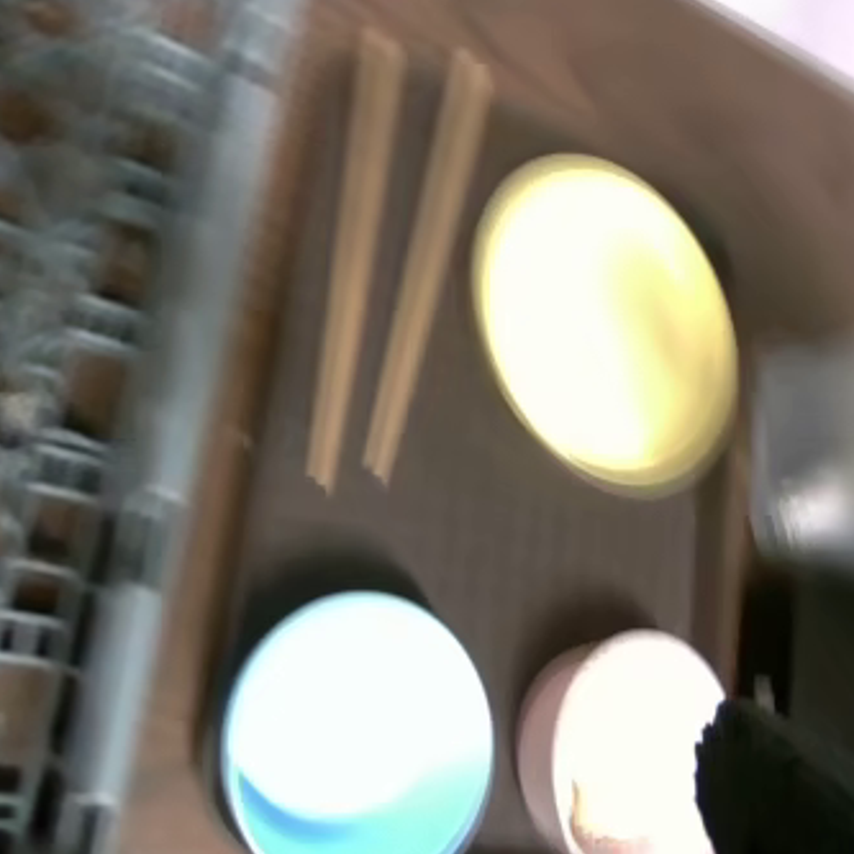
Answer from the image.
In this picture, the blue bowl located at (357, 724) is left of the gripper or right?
Right.
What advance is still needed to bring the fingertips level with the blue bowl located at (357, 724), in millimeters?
219 mm.
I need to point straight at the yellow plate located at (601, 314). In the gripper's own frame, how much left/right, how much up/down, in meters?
0.159 m to the right, then 0.076 m down.
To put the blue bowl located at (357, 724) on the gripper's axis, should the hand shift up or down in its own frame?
Down.
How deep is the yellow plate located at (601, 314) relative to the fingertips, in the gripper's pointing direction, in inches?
16.0 in.
